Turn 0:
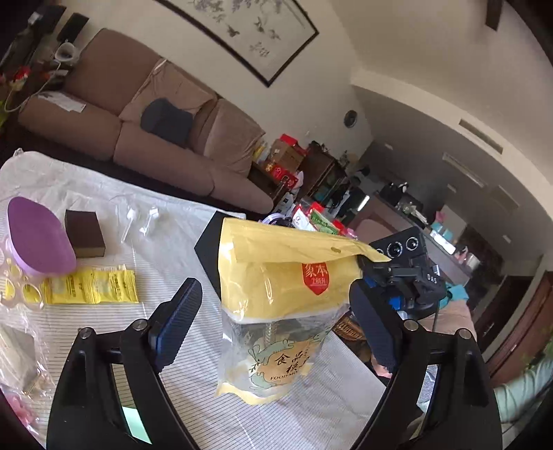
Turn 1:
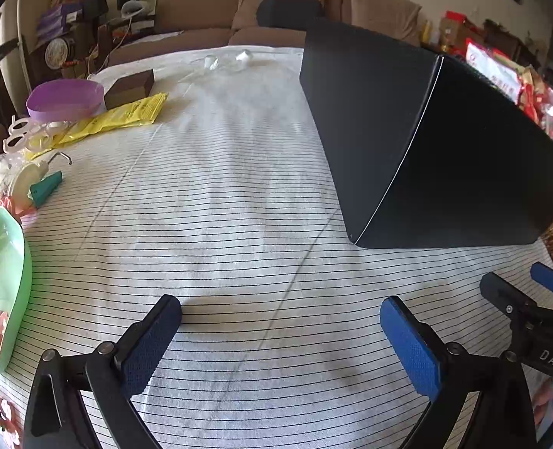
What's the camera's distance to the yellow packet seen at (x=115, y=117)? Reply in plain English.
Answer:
The camera is 0.22 m from the yellow packet seen at (x=115, y=117).
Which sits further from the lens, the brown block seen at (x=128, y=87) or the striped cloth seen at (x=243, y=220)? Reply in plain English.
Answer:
The brown block.
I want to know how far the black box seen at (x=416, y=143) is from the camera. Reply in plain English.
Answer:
About 0.08 m from the camera.
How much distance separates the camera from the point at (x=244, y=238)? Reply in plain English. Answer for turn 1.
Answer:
Maybe 0.14 m.
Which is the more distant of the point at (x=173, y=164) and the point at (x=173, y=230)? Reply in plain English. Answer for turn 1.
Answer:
The point at (x=173, y=164).
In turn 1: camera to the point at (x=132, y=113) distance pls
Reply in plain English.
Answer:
It's 0.22 m away.
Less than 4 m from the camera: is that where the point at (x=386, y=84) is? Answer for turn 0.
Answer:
yes
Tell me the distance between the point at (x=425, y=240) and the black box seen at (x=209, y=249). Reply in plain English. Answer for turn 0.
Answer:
roughly 2.18 m
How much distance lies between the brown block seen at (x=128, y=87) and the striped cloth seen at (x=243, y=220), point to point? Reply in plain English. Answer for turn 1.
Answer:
I get 0.30 m.
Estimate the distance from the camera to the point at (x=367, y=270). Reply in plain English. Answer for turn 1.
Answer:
The camera is 0.13 m from the point at (x=367, y=270).
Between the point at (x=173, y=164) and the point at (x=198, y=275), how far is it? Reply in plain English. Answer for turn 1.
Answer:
Approximately 0.11 m.
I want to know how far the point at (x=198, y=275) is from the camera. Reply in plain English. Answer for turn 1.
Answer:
I'd say 0.12 m.
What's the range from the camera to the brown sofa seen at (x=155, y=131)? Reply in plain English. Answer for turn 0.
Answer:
The brown sofa seen at (x=155, y=131) sits about 1.09 m away.
